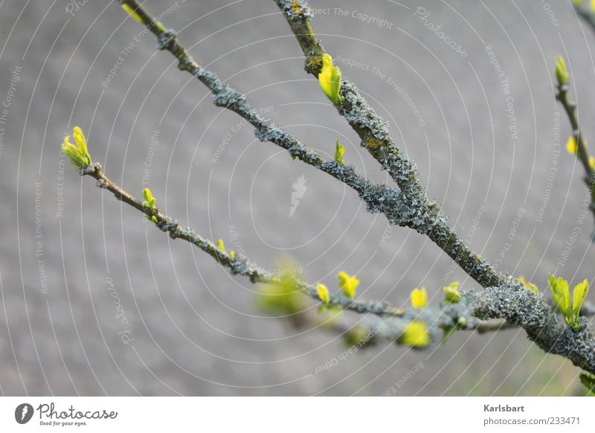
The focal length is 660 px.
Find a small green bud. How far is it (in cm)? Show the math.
Position in the image: (330, 80)
Endpoints: (324, 53), (336, 106)
Apparent span = √((336 - 324)² + (106 - 53)²) = 54 px
Physical span ≈ 1.7 cm
Depth = focal length · physical span / apparent span = 660 · 1.7 / 54 = 20.8 cm
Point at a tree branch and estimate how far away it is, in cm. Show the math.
Position in the image: (226, 257)
Endpoints: (81, 174), (400, 315)
Apparent span = √((400 - 81)² + (315 - 174)²) = 349 px
Physical span ≈ 12.4 cm
Depth = focal length · physical span / apparent span = 660 · 12.4 / 349 = 23.4 cm
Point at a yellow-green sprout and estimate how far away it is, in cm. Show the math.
Position in the image: (565, 298)
Endpoints: (560, 277), (579, 325)
Apparent span = √((579 - 560)² + (325 - 277)²) = 52 px
Physical span ≈ 1.8 cm
Depth = focal length · physical span / apparent span = 660 · 1.8 / 52 = 22.8 cm
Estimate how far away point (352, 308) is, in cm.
24.8
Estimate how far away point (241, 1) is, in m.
0.341
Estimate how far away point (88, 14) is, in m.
0.330
